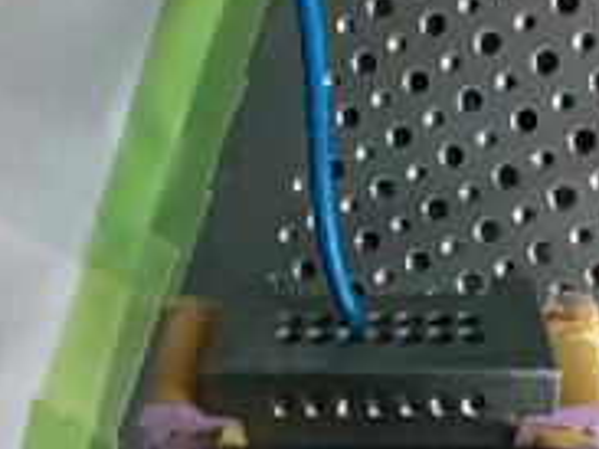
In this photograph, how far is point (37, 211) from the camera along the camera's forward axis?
0.396m

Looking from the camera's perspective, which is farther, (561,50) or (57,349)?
(57,349)

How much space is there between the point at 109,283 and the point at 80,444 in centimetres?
6.9

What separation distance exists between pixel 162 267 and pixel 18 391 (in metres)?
0.093

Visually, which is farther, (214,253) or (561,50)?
(214,253)

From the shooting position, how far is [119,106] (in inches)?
14.62

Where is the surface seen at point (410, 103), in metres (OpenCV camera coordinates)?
(0.037, -0.040, 0.321)

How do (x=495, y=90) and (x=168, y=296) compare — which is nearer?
(x=495, y=90)

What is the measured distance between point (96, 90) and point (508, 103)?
0.157 meters

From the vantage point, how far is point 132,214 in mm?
375

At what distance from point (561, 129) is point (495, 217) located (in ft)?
0.117

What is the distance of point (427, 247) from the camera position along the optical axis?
327mm

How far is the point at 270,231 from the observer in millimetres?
352

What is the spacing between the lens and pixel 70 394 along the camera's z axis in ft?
1.320

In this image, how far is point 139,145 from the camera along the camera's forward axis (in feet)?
1.212

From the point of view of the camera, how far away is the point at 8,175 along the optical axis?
398 mm

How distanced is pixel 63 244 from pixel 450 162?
159mm

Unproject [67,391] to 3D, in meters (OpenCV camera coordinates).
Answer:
(-0.092, 0.066, 0.403)

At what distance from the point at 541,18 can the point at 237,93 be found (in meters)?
0.110

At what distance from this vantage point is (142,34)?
36.1 centimetres

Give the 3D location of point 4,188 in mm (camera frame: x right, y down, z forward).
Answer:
(-116, -14, 400)
